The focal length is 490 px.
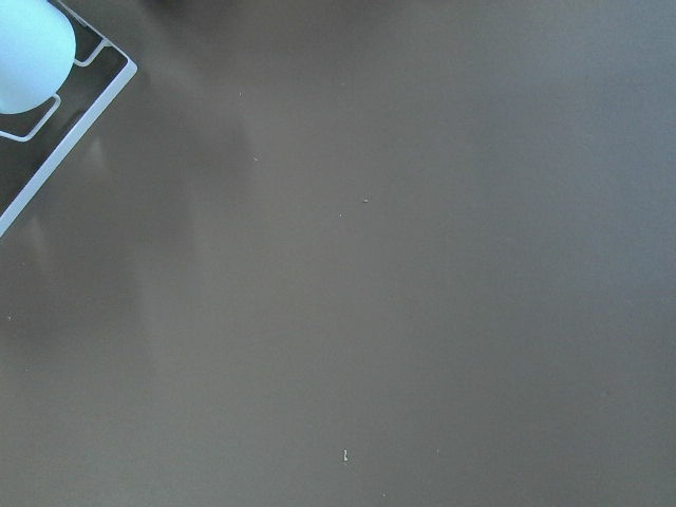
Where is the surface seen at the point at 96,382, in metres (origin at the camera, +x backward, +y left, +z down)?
(-0.368, 0.181, 0.095)

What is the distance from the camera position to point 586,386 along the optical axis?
0.369m

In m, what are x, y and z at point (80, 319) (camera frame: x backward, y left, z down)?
(-0.369, 0.194, 0.048)

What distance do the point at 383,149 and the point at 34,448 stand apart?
1.135ft

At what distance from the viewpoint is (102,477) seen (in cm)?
36.5

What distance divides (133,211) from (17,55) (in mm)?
131

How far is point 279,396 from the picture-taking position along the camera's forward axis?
36.8cm

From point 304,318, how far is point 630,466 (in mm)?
268

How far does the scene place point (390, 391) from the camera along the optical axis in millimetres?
369

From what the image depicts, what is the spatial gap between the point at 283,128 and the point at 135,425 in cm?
24.9

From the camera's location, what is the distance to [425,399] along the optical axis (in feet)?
1.209

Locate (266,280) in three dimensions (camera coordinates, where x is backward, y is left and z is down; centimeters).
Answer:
(-37.1, 5.4, 1.8)

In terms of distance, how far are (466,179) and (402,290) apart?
98 mm

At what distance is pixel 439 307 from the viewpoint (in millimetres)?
371

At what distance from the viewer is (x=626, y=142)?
0.376m

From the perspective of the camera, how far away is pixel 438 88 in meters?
0.377

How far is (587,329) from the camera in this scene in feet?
1.217

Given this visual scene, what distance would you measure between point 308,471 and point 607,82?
37.4 cm
